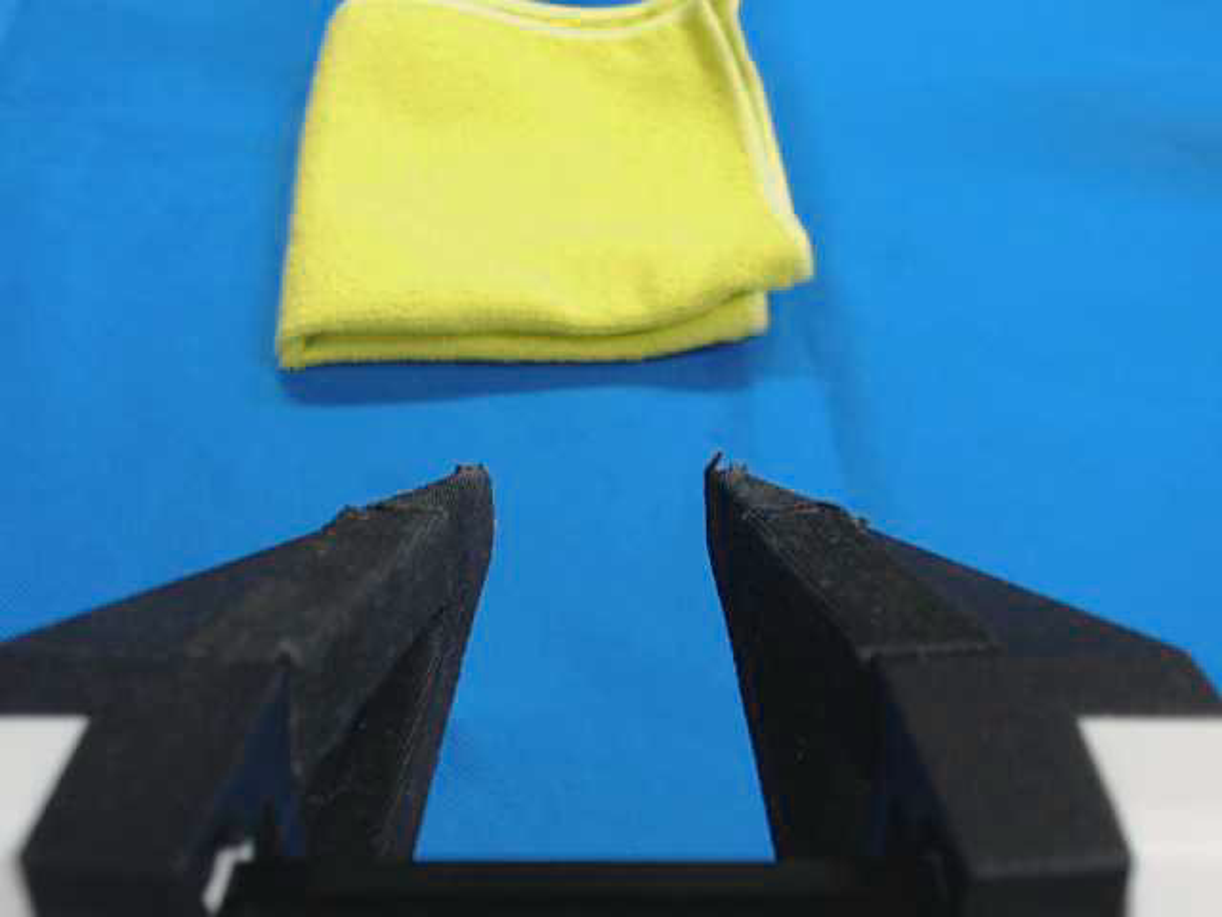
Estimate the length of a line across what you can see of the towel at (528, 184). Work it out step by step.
Actual size: about 15.2 cm
Endpoints: (296, 184), (785, 184)
Size in the image = 785 - 296 = 489 px
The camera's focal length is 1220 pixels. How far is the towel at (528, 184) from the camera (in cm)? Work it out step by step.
Depth = focal length * actual size / size in the image = 1220 * 15.2 / 489 = 37.9 cm
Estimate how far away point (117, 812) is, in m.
0.078
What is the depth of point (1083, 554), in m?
0.329
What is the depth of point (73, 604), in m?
0.311
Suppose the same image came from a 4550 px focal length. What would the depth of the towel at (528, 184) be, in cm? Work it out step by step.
Depth = focal length * actual size / size in the image = 4550 * 15.2 / 489 = 141.4 cm
